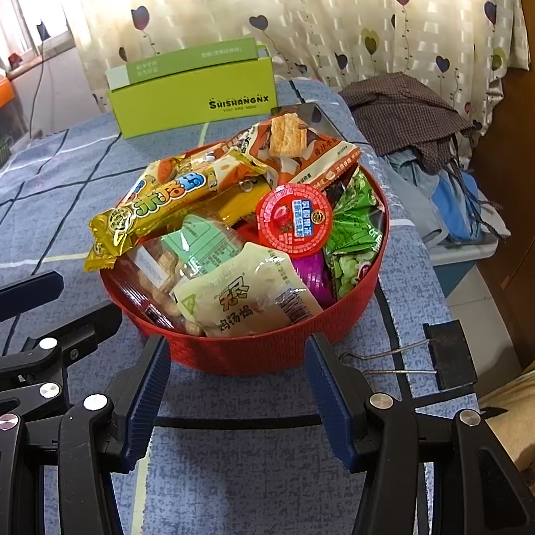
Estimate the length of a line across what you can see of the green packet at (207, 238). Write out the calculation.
Physical size ≈ 3.5 cm
Opposite edges: (181, 260), (223, 225)
Apparent size = √((223 − 181)² + (260 − 225)²) = 55 px
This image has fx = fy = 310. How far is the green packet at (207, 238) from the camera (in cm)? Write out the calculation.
Depth = focal length × physical size / apparent size = 310 × 3.5 / 55 = 19.7 cm
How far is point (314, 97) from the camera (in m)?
0.464
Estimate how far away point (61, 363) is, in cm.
10.2
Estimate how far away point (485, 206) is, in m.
0.525
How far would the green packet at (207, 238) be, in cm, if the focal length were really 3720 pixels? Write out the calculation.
Depth = focal length × physical size / apparent size = 3720 × 3.5 / 55 = 236.7 cm
